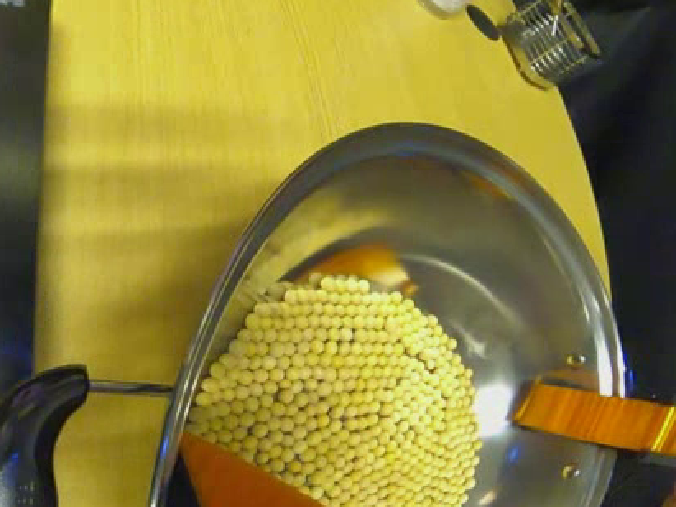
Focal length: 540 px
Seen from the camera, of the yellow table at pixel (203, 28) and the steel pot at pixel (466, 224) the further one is the yellow table.
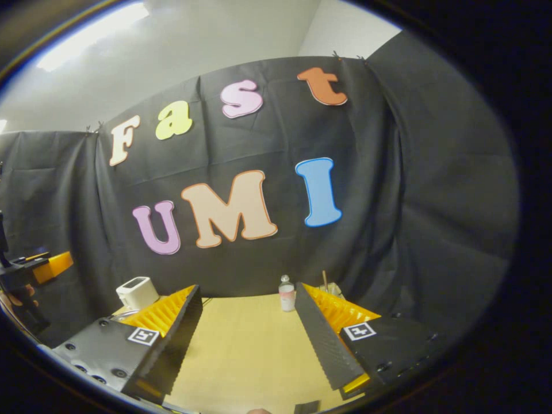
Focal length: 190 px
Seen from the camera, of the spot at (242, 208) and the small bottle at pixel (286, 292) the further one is the spot at (242, 208).
